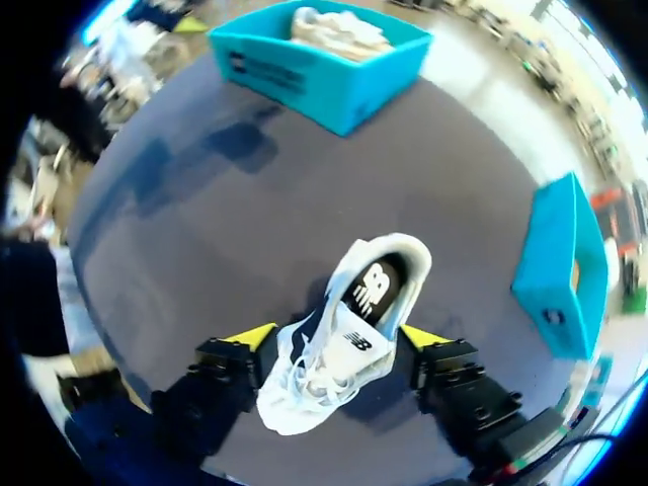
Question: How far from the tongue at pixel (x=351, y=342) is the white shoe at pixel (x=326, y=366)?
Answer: 3.8cm.

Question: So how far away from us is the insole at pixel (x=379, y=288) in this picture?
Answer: 19.2cm.

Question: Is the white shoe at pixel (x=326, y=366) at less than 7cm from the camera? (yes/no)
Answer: No.

